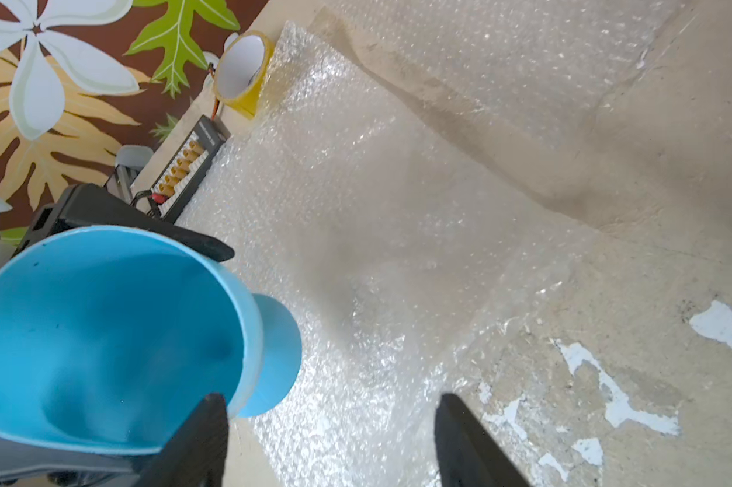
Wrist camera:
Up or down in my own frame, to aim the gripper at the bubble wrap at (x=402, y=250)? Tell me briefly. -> The gripper should go down.
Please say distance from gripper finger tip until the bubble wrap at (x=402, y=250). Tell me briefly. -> 9.8 in from the fingertips.
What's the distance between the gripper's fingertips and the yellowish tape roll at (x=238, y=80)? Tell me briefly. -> Around 17.5 in, I'd say.
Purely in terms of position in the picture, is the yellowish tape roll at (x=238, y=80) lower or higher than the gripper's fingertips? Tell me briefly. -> In the picture, the yellowish tape roll at (x=238, y=80) appears higher than the gripper's fingertips.
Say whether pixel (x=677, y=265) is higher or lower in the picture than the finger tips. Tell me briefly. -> In the picture, pixel (x=677, y=265) appears higher than the finger tips.
